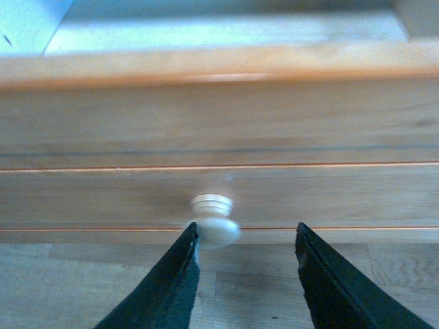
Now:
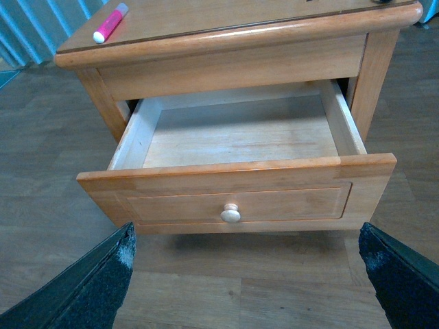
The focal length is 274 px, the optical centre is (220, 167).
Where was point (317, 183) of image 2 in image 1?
out of view
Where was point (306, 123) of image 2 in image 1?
[358, 22]
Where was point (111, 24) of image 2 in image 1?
out of view
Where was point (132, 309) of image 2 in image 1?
[50, 319]
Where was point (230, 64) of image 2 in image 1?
out of view
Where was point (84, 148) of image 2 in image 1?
out of view
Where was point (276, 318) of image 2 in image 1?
out of view
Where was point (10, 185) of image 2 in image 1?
out of view
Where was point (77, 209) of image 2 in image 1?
out of view
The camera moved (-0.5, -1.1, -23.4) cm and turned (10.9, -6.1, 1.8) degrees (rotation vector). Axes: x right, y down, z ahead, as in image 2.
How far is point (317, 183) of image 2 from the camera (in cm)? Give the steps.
Match in image 1: out of view, so can't triangulate
Estimated depth ≈ 30.7 cm
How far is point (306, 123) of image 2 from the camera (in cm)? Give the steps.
Match in image 1: (358, 22)
Lens distortion: small
Without the rotation = (358, 22) rotated by (-10.9, 6.1, -1.8) degrees = (380, 73)
Disparity in x = 380 - 306 = 74 px
Pixels from centre = 380 - 220 = 160 px
Depth = (focal length × move right - pixels from centre × move ahead) / disparity = (274 × (-0.5) - 160 × (-23.4)) / 74 = (-137 - (-3744)) / 74 = 3607 / 74 = 48.7 cm
